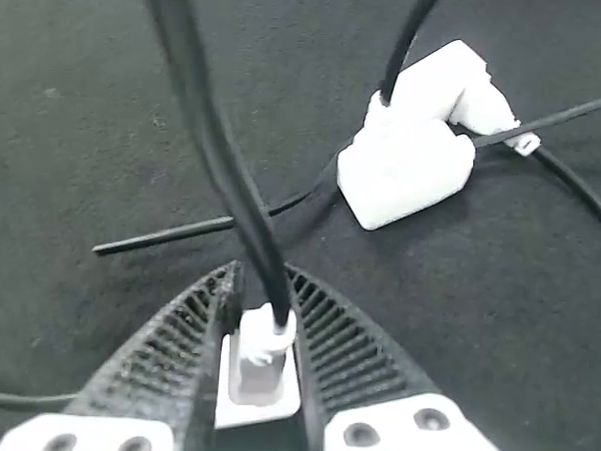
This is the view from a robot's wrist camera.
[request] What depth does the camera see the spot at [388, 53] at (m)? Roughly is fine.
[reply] 0.24 metres
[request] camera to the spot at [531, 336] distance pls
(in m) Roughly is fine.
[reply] 0.16 metres
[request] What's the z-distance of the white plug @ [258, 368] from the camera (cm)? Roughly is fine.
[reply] 12 centimetres
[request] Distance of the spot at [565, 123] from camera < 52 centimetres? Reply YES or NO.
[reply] YES
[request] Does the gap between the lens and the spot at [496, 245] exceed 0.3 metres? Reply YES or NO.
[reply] NO
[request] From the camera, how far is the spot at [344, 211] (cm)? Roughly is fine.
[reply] 19 centimetres
